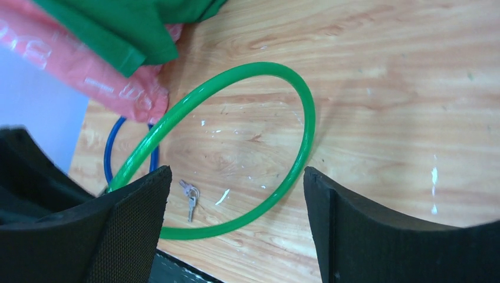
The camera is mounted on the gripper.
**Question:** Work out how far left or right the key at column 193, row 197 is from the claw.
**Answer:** Close to 8.1 centimeters left.

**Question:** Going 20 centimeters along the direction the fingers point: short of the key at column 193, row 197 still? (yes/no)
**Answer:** no

